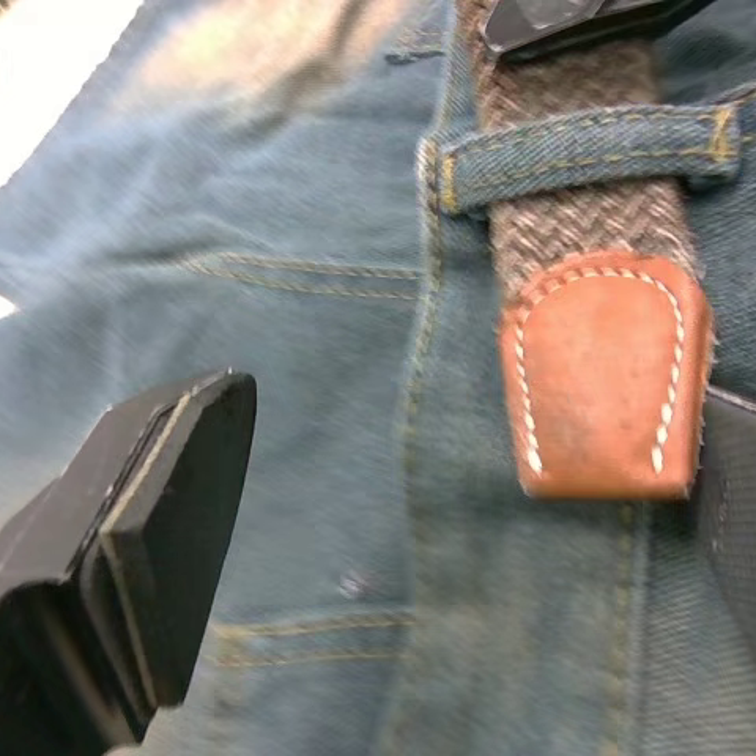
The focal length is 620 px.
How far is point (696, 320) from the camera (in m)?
0.083
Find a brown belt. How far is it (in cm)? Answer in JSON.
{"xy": [607, 329], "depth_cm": 8.5}
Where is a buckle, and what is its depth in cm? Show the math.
Location: (522, 27)
Edge pixels: (484, 29), (671, 29)
Apparent size = 671 − 484 = 187 px
True size ≈ 3.3 cm
Distance = focal length × true size / apparent size = 620 × 3.3 / 187 = 10.9 cm
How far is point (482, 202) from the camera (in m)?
0.110
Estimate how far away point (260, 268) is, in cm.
14.4
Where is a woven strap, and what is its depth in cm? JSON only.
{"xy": [536, 229], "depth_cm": 9.8}
